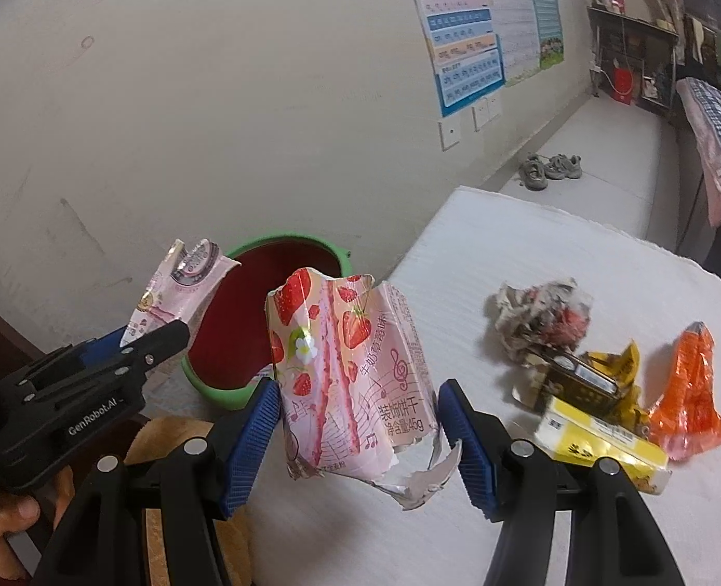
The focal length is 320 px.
**When you look at this picture and think about how far things are from the camera, which would you say is nearer, the spot at (239, 247) or the spot at (573, 139)?**
the spot at (239, 247)

**When you look at this picture and think about how far things are from the camera, which would you say is nearer, the spot at (289, 215) or the spot at (306, 100)?**
the spot at (306, 100)

**When you look at this picture and think about how far things are from the camera, which would you say is nearer, the spot at (369, 351) or the spot at (430, 488)?**
the spot at (430, 488)

**How far is the spot at (226, 543) from me, looking through this camera? Spell it out.**
nineteen centimetres

